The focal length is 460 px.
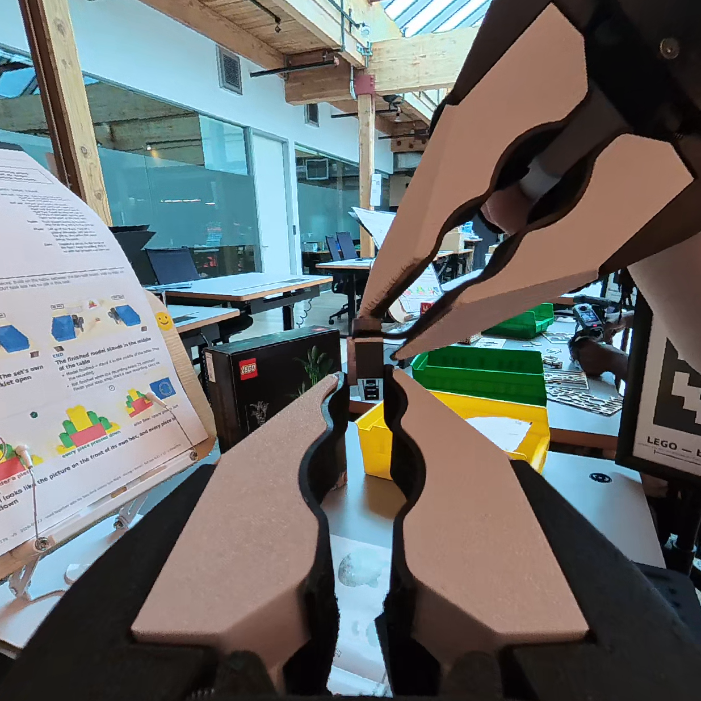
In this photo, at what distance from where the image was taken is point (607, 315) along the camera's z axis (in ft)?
4.854

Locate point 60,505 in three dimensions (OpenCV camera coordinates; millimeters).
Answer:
(-278, 154, 436)

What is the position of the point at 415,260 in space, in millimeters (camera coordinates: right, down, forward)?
(19, -23, 131)

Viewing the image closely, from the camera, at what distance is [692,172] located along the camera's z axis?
0.140 metres

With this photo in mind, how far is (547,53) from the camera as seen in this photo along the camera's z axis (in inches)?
5.48

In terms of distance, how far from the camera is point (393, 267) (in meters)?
0.134

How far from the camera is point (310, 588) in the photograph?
6.6 centimetres

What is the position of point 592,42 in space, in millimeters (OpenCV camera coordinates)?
(71, -87, 145)

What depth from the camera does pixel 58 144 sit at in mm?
3006

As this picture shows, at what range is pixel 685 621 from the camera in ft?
1.386

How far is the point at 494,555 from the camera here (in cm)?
7.0

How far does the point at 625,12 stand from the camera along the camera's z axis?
0.454 ft
